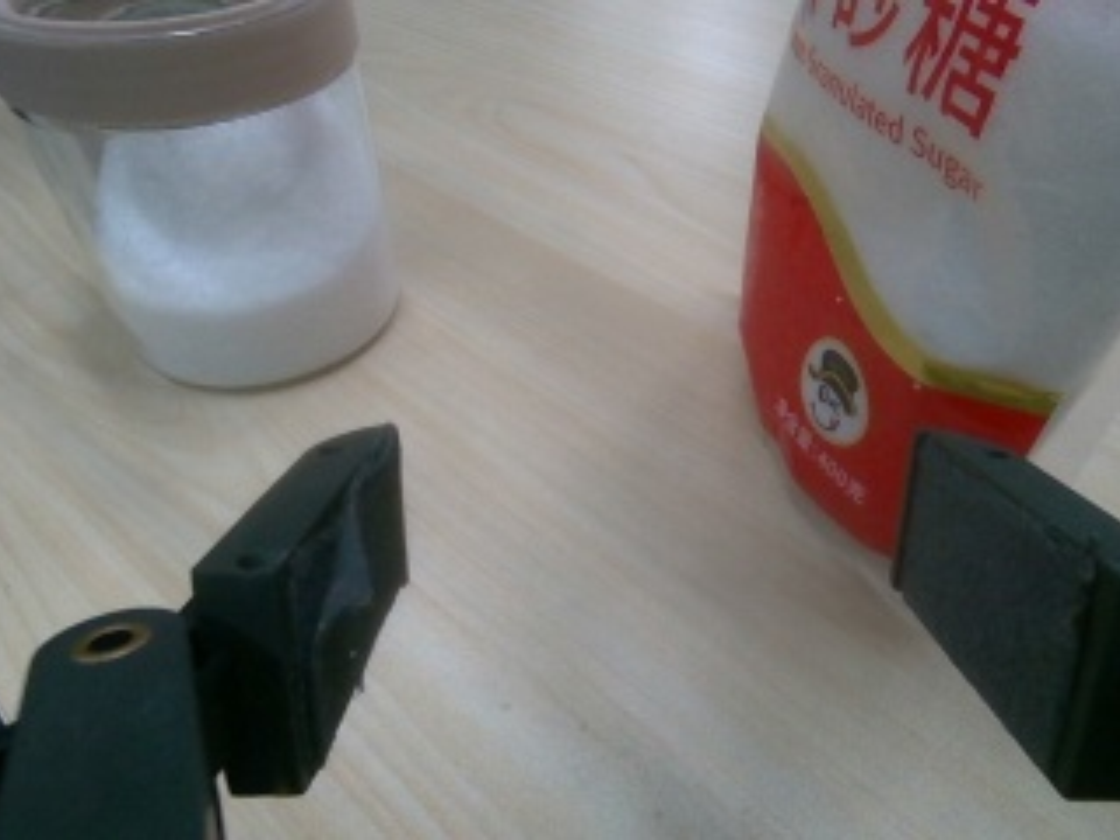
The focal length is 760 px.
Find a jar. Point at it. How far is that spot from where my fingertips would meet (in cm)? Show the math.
Where the fingertips would meet: at (640, 464), depth ≈ 11.2 cm
Jar: at (187, 99), depth ≈ 15.2 cm
Ahead = object depth - fingertip depth = 15.2 - 11.2 = 4.0 cm
Right of the fingertips ≈ -8.8 cm
Down from the fingertips ≈ -7.1 cm
Distance = √(ahead² + right² + down²) = √(4.0² + (-8.8)² + (-7.1)²) = 12.0 cm
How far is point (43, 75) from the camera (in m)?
0.148
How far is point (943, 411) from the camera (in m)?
0.135
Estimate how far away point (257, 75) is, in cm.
15.6
